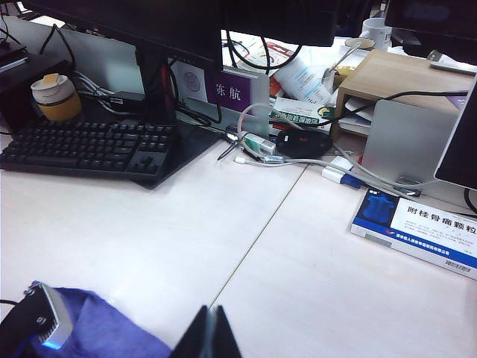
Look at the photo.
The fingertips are 14.0 inches off the table.
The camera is 17.5 inches above the table.
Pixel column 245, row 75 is 6.2 inches above the table.
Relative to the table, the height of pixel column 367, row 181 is 0.7 inches.
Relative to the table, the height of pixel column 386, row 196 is 0.8 inches.
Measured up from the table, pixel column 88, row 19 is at 10.8 inches.
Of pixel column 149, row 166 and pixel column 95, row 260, pixel column 95, row 260 is lower.
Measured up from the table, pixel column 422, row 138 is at 4.3 inches.
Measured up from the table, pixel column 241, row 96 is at 4.4 inches.
